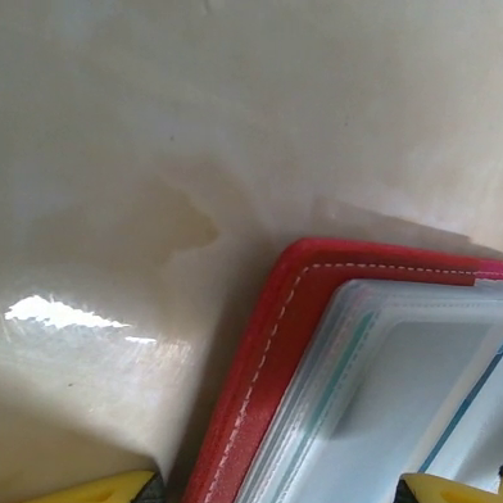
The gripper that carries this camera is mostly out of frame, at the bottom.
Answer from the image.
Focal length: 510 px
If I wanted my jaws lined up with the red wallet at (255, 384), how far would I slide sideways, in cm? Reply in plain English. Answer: The horizontal offset in the image from the tool tip to the red wallet at (255, 384) is 0.3cm to the left.
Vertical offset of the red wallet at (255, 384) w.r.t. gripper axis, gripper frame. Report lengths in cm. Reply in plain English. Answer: In the end effector's frame, the red wallet at (255, 384)'s up/down displacement from the approach line is 2.6cm up.
